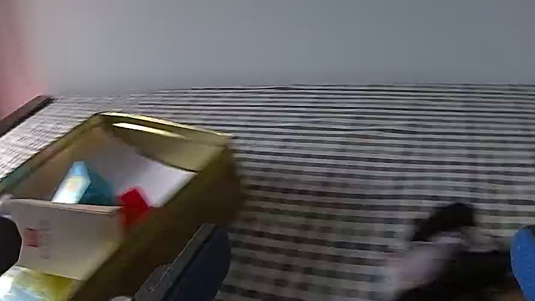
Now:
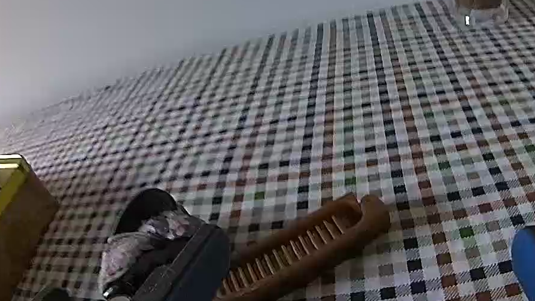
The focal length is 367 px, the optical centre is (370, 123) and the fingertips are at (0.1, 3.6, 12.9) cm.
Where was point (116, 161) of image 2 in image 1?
[328, 166]
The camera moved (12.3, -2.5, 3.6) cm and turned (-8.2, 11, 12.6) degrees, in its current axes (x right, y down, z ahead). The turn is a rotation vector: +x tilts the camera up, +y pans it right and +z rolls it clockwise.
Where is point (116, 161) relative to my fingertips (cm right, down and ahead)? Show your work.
Match in image 1: (328, 166)
Lens distortion: too large to triangulate
Estimated depth ≈ 24.8 cm
Right of the camera ≈ -20.8 cm
Down from the camera ≈ 3.1 cm
From the fingertips = (right, down, depth) - fingertips = (-20.8, 3.1, 24.8) - (0.1, 3.6, 12.9) = (-20.9, -0.5, 11.9) cm
Between the fingers? no
